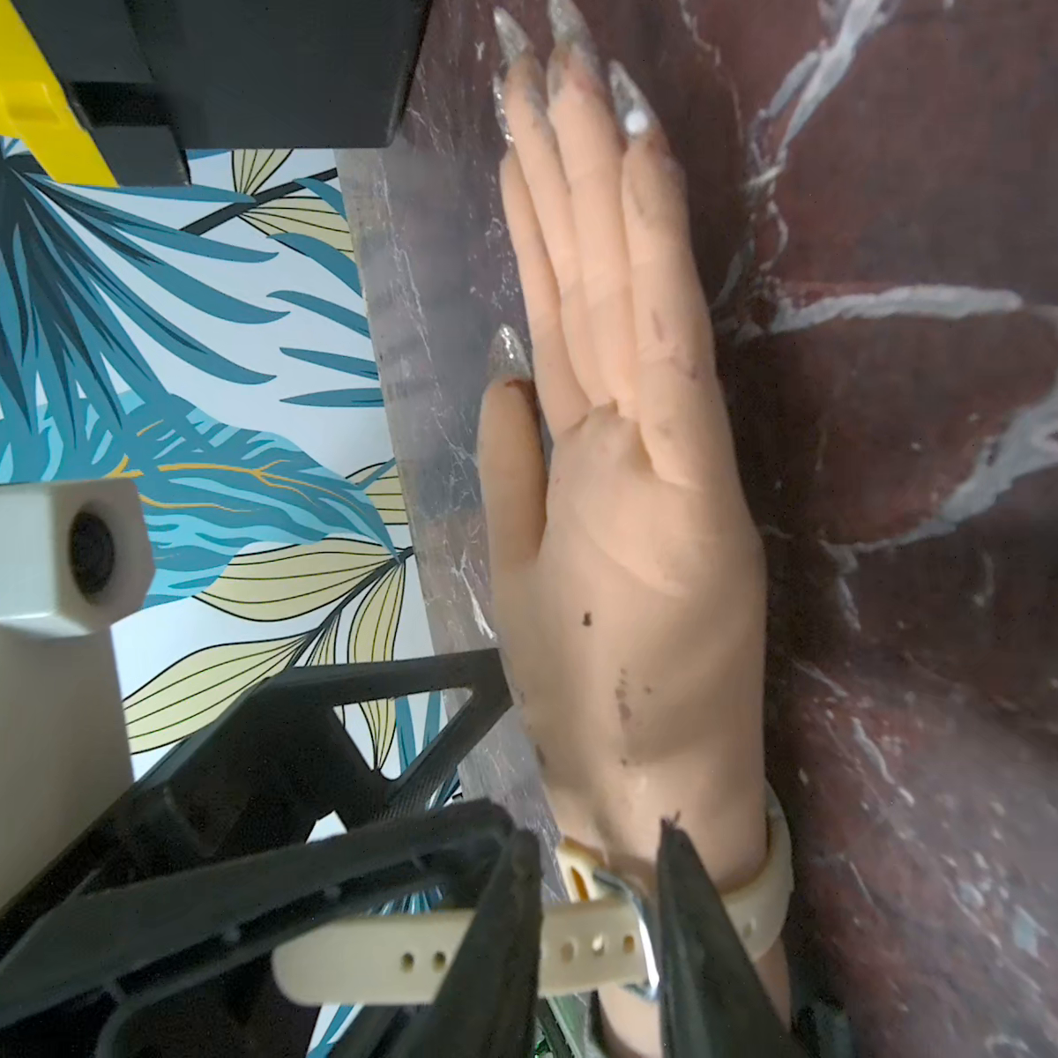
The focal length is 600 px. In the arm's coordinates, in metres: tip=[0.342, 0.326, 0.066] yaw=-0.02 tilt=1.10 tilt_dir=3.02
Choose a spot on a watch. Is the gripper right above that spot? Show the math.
Watch: at (585, 949)
Going straight down, the gripper lands at: (841, 747)
Gap right in the picture ≈ -0.007 m
Gap up in the picture ≈ -0.029 m
Picture right, in the arm's axes = (cos(yaw), sin(yaw)) = (cos(-0.02), sin(-0.02)) = (1.000, -0.020)
Picture up, in the arm's axes = (-sin(yaw), cos(yaw)) = (0.020, 1.000)
Move = gap right × picture right + gap up × picture up = -0.007 × (1.000, -0.020) + (-0.029) × (0.020, 1.000) = (-0.008, -0.029) m
Goal = tip + move = (0.342, 0.326) + (-0.008, -0.029) = (0.334, 0.297) m
Length of the move = √((-0.008)² + (-0.029)²) = 0.030 m
Lined up (within 0.02 m)? 0.030 ≥ 0.02, so no
